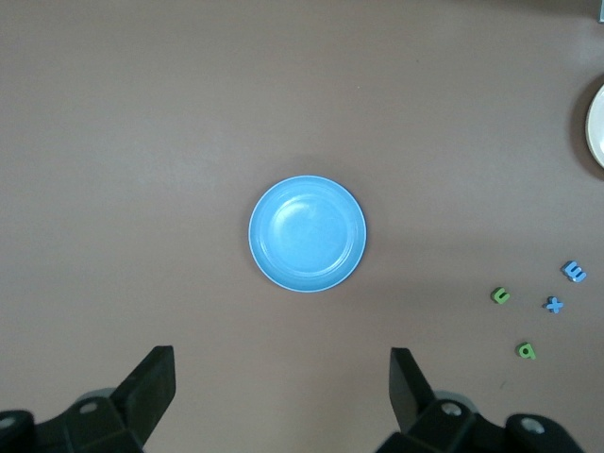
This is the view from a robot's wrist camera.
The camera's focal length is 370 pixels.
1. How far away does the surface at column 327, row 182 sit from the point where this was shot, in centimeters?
Roughly 62.3 centimeters.
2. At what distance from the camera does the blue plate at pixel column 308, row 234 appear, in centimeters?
Roughly 64.5 centimeters.
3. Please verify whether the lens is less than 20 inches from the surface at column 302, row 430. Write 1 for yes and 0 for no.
0
